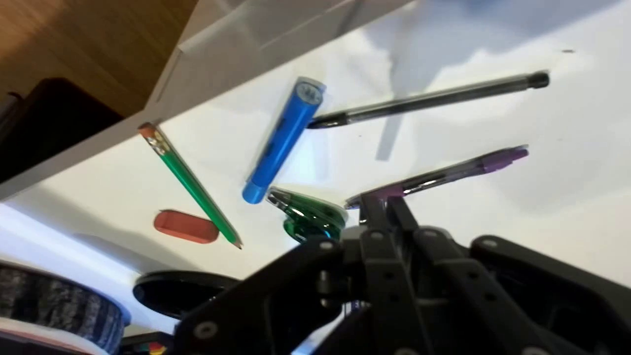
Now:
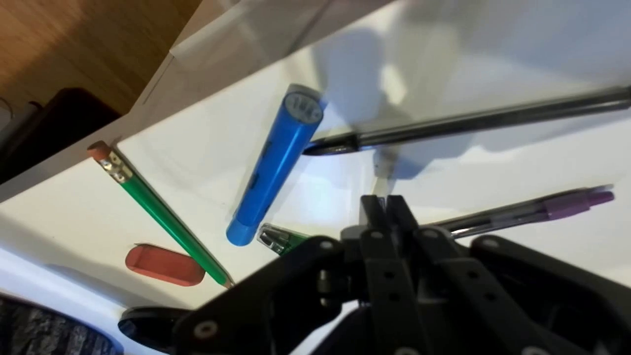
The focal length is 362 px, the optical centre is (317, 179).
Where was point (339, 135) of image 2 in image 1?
[333, 113]
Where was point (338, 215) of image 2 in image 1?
[331, 176]
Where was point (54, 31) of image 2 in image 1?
[34, 21]
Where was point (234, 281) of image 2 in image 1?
[242, 241]
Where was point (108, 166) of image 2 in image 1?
[153, 142]
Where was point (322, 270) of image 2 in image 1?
on the gripper
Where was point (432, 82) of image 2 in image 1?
[397, 73]
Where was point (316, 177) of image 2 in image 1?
[315, 145]
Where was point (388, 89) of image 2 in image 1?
[368, 79]
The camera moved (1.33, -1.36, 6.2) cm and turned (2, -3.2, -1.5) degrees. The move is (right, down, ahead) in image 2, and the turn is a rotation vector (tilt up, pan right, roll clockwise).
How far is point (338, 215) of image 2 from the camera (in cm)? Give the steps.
Same point in image 1: (331, 176)
Lens distortion: small
Without the rotation = (331, 176) rotated by (-2, 3.2, 1.5) degrees = (351, 189)
Parallax in y = 189 - 215 = -26 px
Pixels from centre = 189 - 179 = 10 px
Depth = (focal length * move down - pixels from centre * move ahead) / parallax = (362 * (-1.36) - 10 * 6.2) / (-26) = (-492.32 - 62) / (-26) = -554.32 / (-26) = 21.3 cm
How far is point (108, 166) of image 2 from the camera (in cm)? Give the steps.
Same point in image 1: (153, 142)
Lens distortion: small
Without the rotation = (153, 142) rotated by (-2, 3.2, 1.5) degrees = (178, 152)
Parallax in x = 178 - 108 = 70 px
Pixels from centre = 178 - 317 = -139 px
Depth = (focal length * move right - pixels from centre * move ahead) / parallax = (362 * 1.33 - (-139) * 6.2) / 70 = (481.46 - (-861.8)) / 70 = 1343.26 / 70 = 19.2 cm
